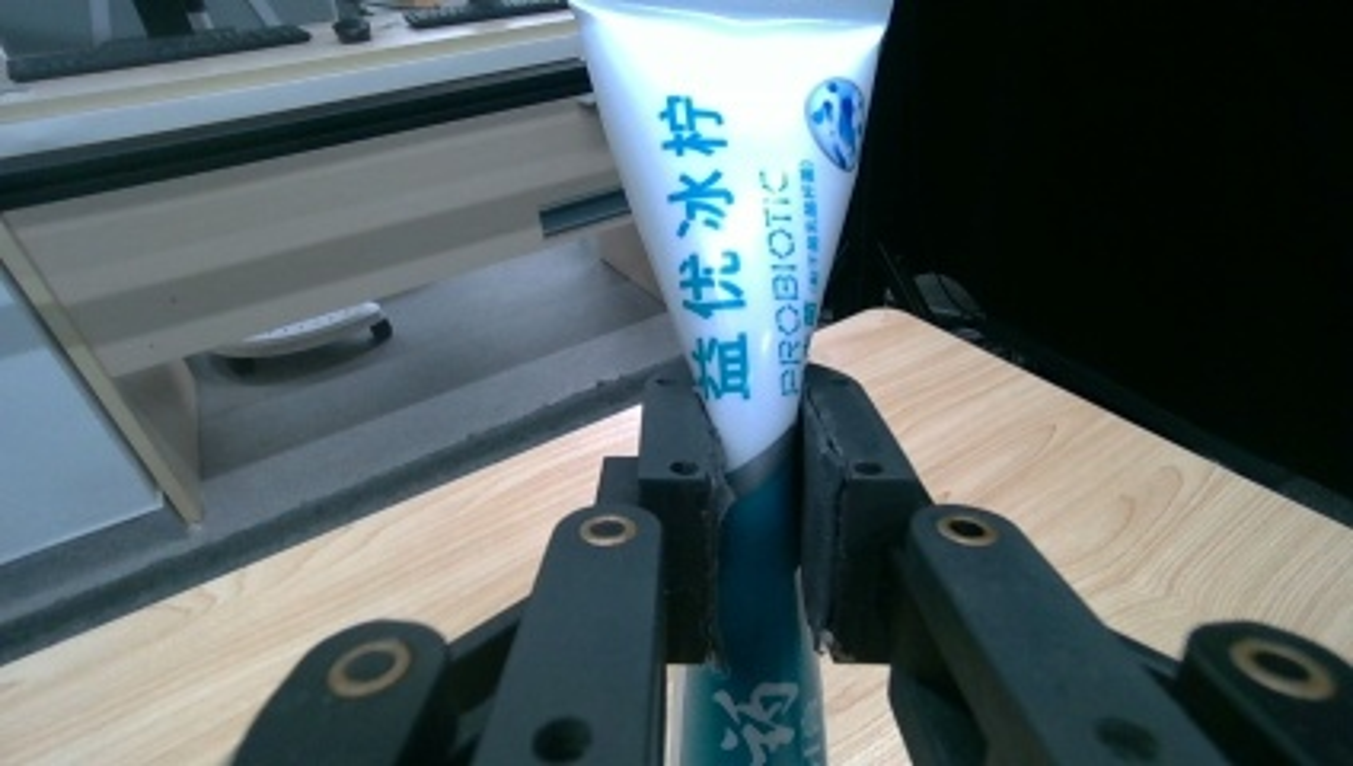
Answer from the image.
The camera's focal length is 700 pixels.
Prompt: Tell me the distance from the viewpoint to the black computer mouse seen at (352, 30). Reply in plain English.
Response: Roughly 121.5cm from the viewpoint.

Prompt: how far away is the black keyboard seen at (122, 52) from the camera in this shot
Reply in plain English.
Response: 115.9cm.

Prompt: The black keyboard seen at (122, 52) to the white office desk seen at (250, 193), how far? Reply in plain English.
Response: They're about 34.9cm apart.

